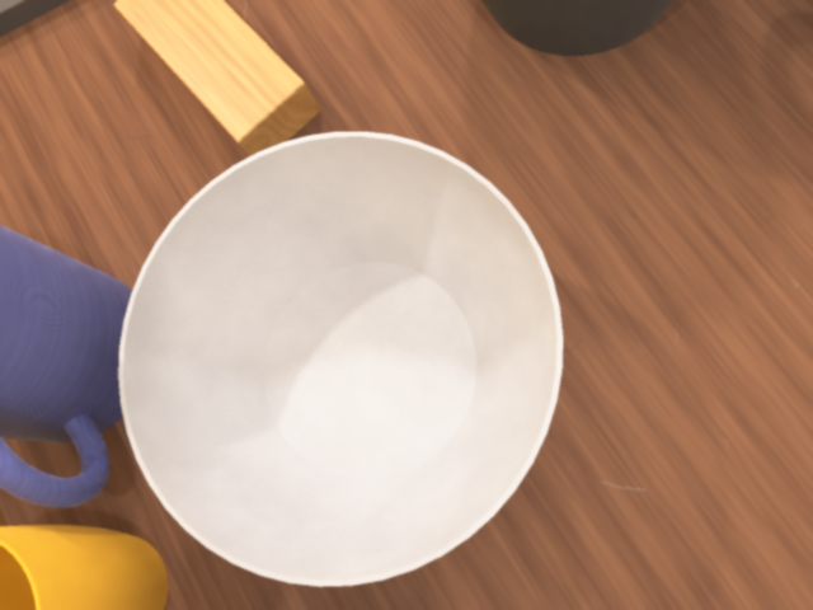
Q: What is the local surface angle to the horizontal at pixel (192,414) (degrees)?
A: 60 deg
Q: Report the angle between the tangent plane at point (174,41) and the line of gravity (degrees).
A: 90 deg
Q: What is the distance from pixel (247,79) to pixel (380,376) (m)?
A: 0.136 meters
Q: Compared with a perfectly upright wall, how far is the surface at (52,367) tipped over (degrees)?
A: 0 deg
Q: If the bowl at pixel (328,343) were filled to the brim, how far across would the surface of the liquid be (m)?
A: 0.147 meters
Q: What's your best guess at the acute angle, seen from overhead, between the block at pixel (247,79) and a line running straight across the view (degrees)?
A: 49 deg
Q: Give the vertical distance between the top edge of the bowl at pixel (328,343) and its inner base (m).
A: 0.054 meters
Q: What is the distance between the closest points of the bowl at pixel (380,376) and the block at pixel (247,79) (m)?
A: 0.037 meters
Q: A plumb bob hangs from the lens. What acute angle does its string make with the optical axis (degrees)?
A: 17 deg
